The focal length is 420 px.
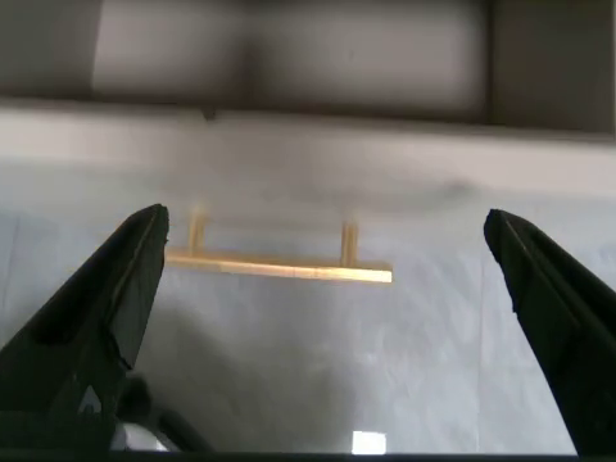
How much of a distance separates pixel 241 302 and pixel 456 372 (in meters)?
0.358

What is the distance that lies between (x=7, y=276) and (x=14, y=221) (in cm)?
9.7

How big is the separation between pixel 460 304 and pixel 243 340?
35.4 cm

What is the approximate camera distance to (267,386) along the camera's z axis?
67.2cm

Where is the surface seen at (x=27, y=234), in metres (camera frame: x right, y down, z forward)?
(-0.490, 0.006, 0.717)

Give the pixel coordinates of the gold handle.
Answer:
(273, 267)

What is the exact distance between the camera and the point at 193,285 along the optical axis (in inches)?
27.41

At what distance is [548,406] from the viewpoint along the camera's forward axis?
2.127ft

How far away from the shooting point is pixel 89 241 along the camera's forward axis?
713 mm

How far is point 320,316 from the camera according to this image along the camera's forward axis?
2.242ft

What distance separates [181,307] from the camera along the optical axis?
2.269 ft

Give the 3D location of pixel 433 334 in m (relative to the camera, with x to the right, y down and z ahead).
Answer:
(0.199, 0.165, 0.673)

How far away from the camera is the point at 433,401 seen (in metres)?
0.658

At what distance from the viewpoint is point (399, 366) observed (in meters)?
0.667

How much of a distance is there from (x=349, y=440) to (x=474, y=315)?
0.279m
